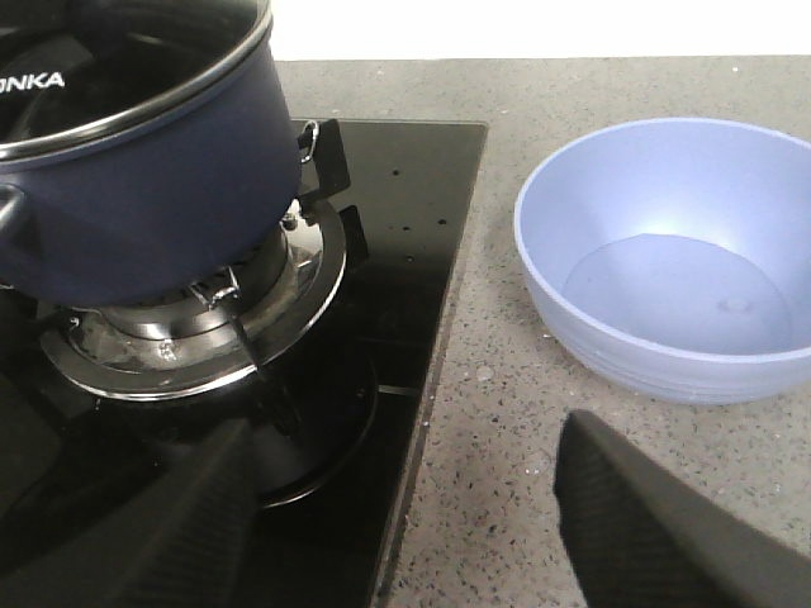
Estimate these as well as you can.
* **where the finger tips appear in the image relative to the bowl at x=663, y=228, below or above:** below
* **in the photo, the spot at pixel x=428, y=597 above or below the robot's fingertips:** below
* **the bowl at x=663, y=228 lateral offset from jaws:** 5.4 inches to the right
